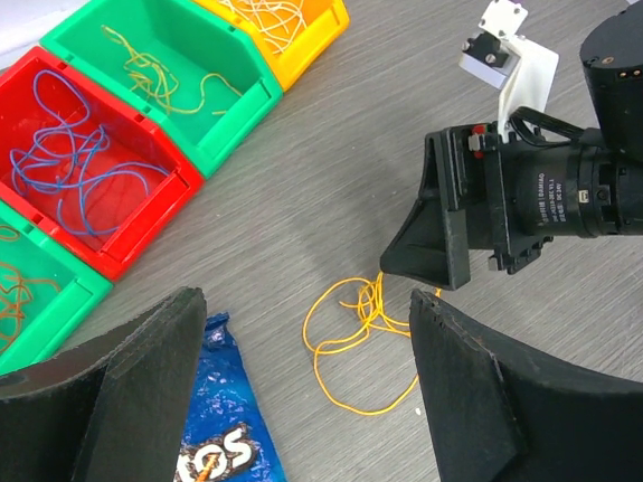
the point at column 249, row 55 distance from lens - 404 mm
farther one between the point at column 247, row 235 and the point at column 154, row 454 - the point at column 247, row 235
measured distance the point at column 191, row 60 to the point at column 154, row 454 - 451 mm
the point at column 247, row 235 distance from the point at column 102, row 426 - 343 mm
